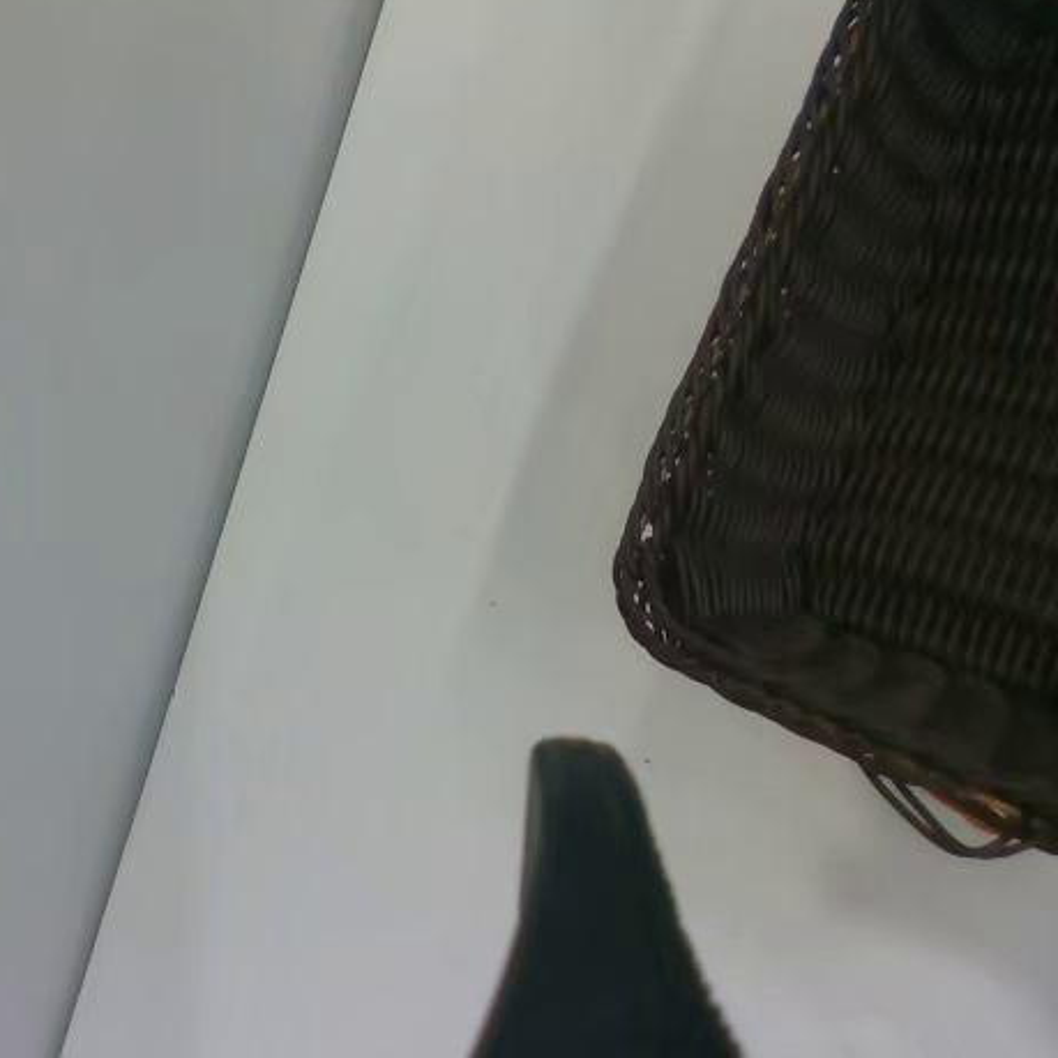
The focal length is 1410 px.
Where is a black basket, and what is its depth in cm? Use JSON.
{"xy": [874, 482], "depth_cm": 52.4}
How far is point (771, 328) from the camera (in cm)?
48.7
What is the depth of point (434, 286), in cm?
69.0
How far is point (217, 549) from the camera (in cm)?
75.3
